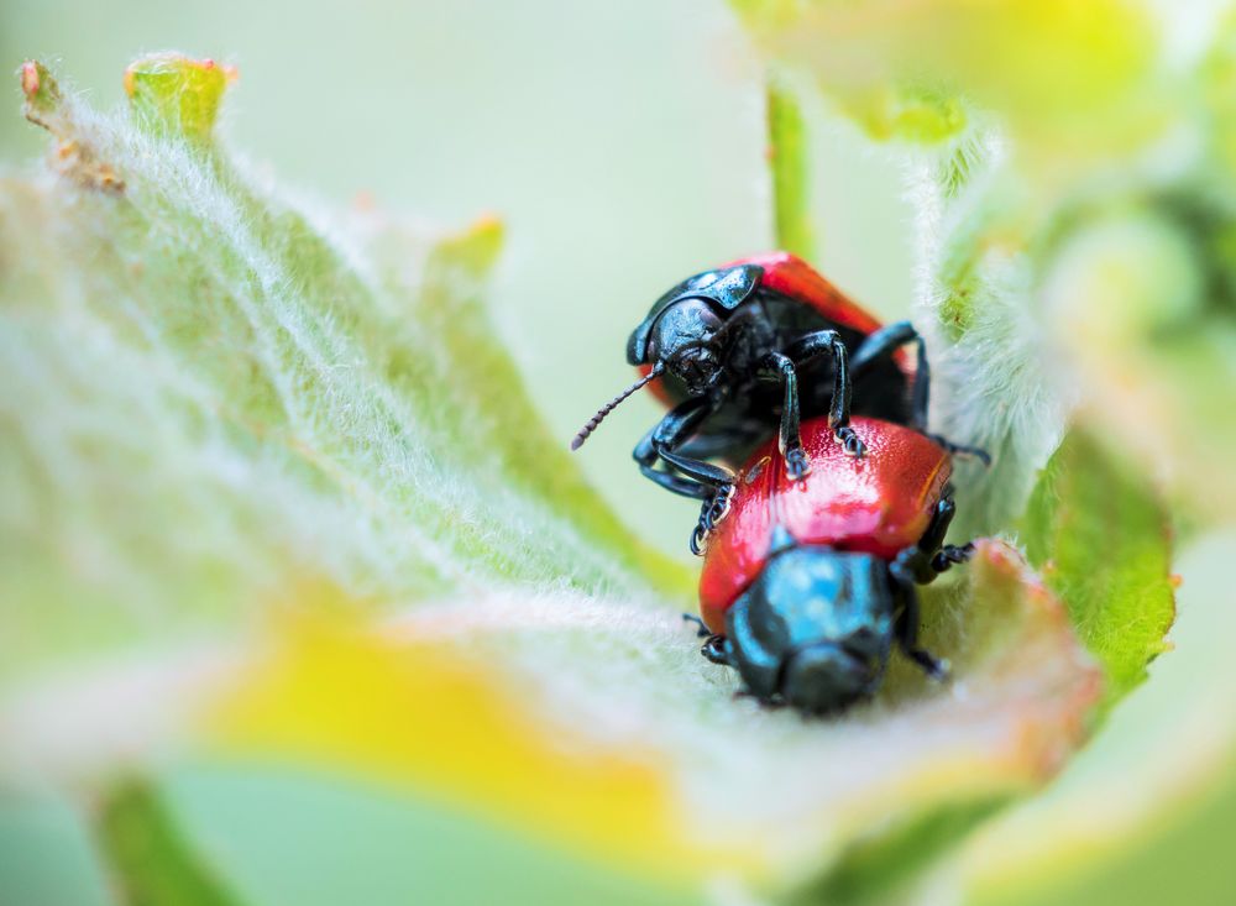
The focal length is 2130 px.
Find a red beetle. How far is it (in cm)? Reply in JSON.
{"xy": [760, 371], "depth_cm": 7.0}
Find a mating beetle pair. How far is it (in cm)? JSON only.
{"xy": [790, 523], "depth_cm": 5.6}
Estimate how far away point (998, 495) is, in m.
0.059
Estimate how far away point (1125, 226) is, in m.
0.044
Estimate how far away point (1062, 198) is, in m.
0.044
